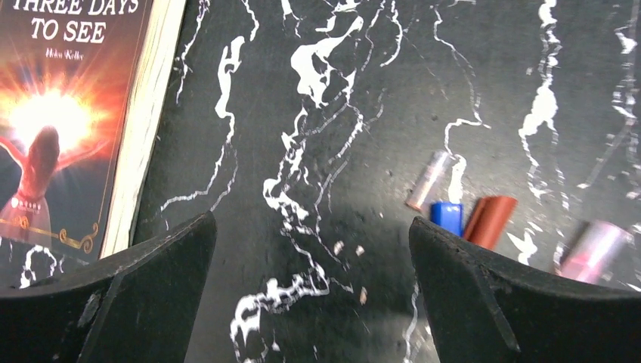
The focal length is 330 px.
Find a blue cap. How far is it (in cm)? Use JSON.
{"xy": [447, 217], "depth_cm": 16.1}
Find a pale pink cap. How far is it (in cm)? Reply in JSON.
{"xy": [428, 180], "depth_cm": 16.8}
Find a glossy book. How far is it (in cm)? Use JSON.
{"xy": [68, 113], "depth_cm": 20.7}
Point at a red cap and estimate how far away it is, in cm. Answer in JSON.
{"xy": [491, 221], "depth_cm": 15.7}
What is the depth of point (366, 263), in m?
0.175
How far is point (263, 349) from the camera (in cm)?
18.0
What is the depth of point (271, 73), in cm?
19.7
